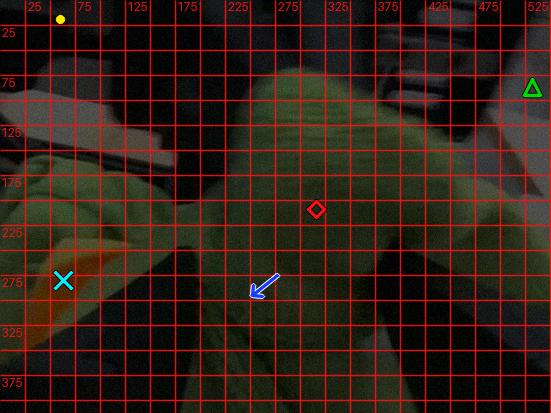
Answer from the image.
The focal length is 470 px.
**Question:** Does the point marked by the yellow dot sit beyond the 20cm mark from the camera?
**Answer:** no

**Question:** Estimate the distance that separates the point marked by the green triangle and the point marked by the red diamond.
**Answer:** roughly 365.4cm

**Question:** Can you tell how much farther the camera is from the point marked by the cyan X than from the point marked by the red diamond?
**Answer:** roughly 21.6cm

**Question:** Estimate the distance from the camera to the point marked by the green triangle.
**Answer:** roughly 322.3cm

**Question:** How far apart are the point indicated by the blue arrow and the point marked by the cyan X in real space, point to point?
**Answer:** roughly 24.8cm

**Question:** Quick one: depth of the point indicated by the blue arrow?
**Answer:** roughly 9.1cm

